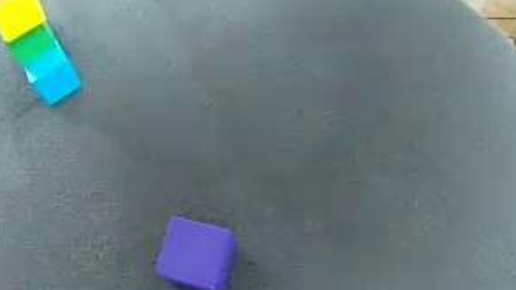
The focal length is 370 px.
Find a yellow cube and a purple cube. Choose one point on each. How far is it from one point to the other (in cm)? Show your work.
Yellow cube: pixel (13, 13), depth ≈ 18.5 cm
Purple cube: pixel (198, 250), depth ≈ 17.3 cm
Offset across the image ≈ 18.2 cm
Depth offset = 18.5 - 17.3 = 1.2 cm
Total distance = √(offset across the image² + depth offset²) = √(18.2² + 1.2²) = 18.2 cm
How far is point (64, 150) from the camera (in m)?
0.24
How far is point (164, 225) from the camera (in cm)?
21.1
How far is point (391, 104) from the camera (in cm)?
22.2
